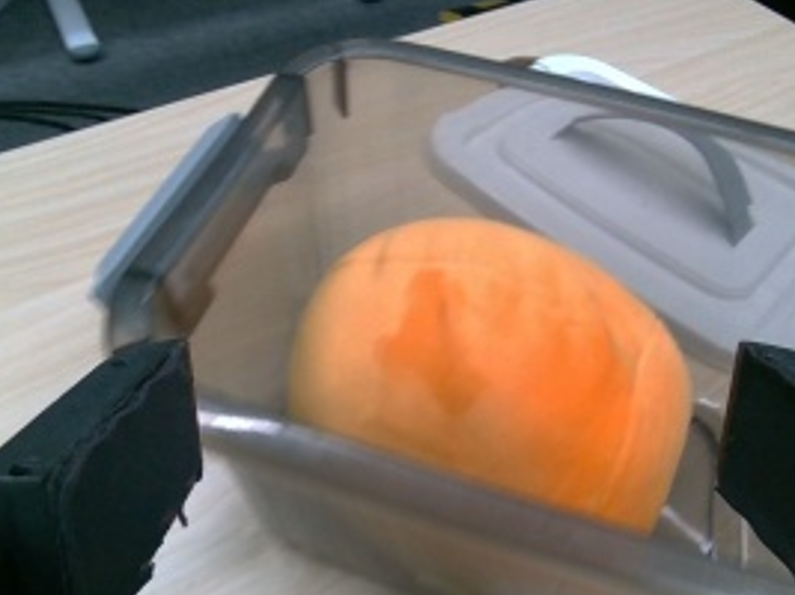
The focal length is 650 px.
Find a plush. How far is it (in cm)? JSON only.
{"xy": [486, 361], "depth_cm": 18.3}
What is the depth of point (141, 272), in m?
0.16
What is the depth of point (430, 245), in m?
0.21
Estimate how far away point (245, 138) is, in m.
0.20
